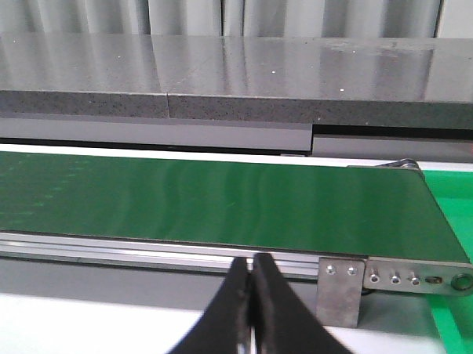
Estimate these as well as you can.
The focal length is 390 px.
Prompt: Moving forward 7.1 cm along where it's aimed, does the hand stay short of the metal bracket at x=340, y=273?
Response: Yes.

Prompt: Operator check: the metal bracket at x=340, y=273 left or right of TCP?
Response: Right.

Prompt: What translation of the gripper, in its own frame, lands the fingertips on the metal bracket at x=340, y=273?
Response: Right 6.6 cm, down 10.0 cm and forward 15.3 cm.

